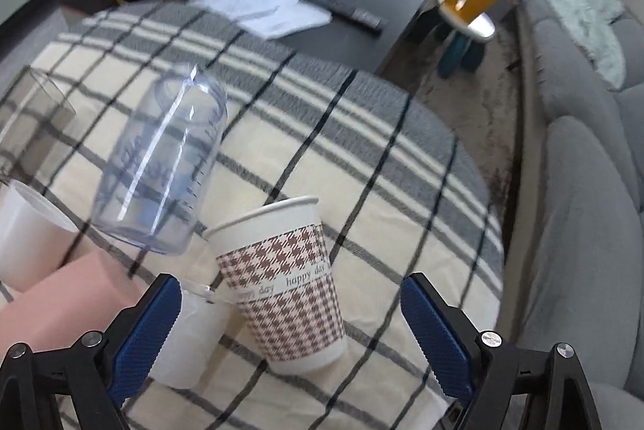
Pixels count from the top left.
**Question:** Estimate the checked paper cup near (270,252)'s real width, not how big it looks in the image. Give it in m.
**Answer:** About 0.054m across.

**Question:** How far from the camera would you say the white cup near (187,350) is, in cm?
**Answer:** I'd estimate 14.8cm.

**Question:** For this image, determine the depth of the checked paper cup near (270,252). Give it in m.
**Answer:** Approximately 0.145m.

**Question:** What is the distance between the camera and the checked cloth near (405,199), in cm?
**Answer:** Estimated at 23.4cm.

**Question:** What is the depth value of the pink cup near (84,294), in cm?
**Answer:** Roughly 13.0cm from the viewpoint.

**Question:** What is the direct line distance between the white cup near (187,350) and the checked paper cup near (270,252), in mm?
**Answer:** About 79mm apart.

